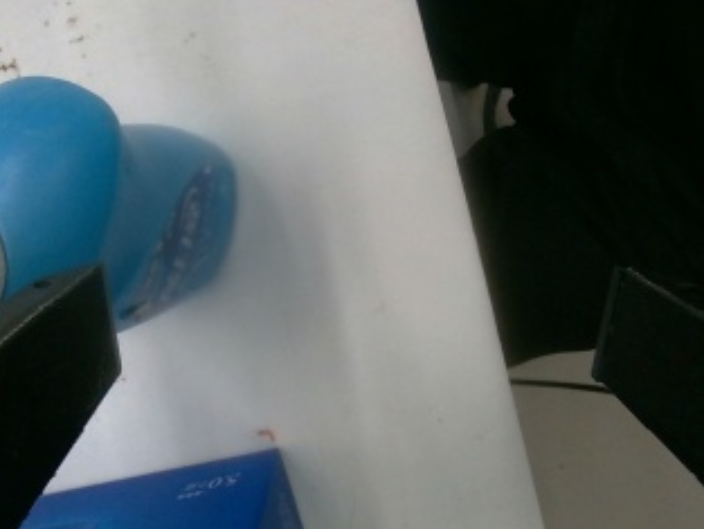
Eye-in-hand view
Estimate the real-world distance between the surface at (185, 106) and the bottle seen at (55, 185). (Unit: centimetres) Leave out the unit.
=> 17
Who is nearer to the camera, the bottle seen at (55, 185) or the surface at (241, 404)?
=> bottle seen at (55, 185)
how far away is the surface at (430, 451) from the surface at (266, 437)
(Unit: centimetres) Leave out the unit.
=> 10
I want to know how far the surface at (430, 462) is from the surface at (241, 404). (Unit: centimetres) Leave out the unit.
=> 12
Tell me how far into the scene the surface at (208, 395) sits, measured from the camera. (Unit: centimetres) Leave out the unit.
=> 28
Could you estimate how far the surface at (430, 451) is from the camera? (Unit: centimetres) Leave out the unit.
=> 29
